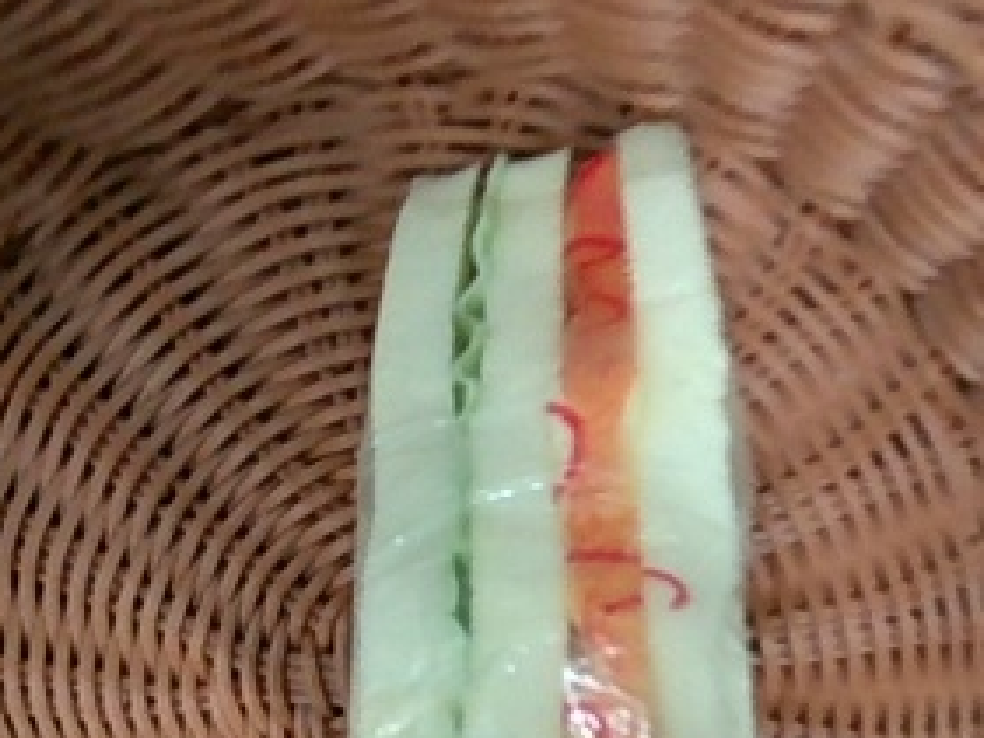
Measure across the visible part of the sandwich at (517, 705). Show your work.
Physical size ≈ 4.8 cm
Opposite edges: (352, 716), (750, 690)
Size in the image = √((750 − 352)² + (716 − 690)²) = 399 px
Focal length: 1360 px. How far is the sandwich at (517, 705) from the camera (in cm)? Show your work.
Distance = focal length × physical size ÷ size in the image = 1360 × 4.8 ÷ 399 = 16.4 cm
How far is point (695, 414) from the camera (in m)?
0.183
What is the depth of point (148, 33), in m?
0.213
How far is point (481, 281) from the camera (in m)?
0.202
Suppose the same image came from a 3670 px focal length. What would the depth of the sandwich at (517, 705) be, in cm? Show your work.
Distance = focal length × physical size ÷ size in the image = 3670 × 4.8 ÷ 399 = 44.2 cm
